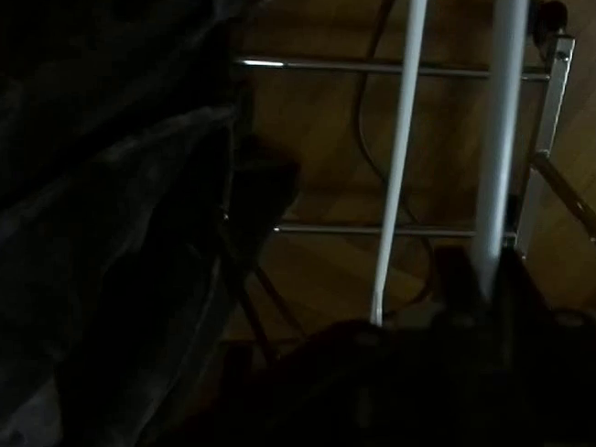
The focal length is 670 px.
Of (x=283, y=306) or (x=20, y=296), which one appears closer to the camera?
(x=20, y=296)

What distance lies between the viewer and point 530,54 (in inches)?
40.35

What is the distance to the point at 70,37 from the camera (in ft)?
1.661

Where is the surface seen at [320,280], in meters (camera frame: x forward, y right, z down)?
(1.198, 0.042, 0.102)

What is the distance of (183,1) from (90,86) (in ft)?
0.697

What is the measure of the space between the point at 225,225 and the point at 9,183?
0.494 metres

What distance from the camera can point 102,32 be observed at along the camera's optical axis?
53.8 centimetres

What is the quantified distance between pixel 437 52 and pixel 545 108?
0.192 meters

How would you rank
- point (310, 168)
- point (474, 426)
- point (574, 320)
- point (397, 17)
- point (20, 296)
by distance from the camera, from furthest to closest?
point (310, 168)
point (397, 17)
point (20, 296)
point (574, 320)
point (474, 426)

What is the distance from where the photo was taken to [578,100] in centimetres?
107.1

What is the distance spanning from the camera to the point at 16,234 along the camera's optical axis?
388 millimetres

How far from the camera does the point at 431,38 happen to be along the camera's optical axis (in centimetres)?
102.4

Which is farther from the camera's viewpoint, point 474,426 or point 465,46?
point 465,46

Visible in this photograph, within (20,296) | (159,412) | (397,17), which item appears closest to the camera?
(20,296)

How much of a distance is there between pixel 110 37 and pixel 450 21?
0.630 metres

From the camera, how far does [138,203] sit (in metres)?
0.532

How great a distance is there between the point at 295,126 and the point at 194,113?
43.5 cm

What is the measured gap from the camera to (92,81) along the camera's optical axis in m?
0.499

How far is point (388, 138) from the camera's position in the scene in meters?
1.093

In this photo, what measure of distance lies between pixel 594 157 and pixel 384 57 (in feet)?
1.342

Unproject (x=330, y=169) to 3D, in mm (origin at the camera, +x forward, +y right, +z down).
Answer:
(1117, 56, -89)

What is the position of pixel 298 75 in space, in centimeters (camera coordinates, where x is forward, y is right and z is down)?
(104.6, 0.1, -23.1)

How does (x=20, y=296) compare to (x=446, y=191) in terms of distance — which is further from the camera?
(x=446, y=191)
